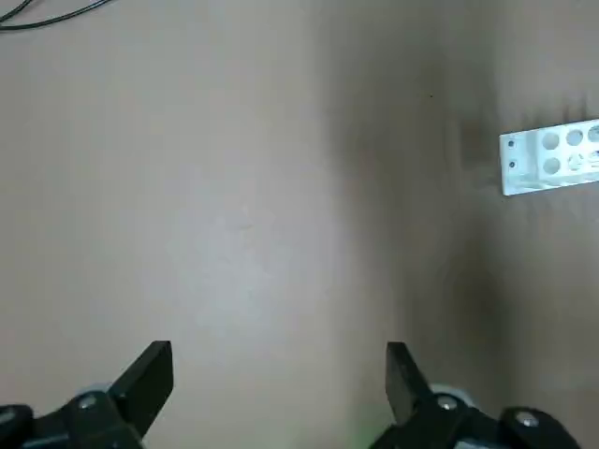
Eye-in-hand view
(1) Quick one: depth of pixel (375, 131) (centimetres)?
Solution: about 58.4 centimeters
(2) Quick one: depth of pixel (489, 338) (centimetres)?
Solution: about 65.5 centimeters
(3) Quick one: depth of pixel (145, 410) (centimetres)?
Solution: about 11.9 centimeters
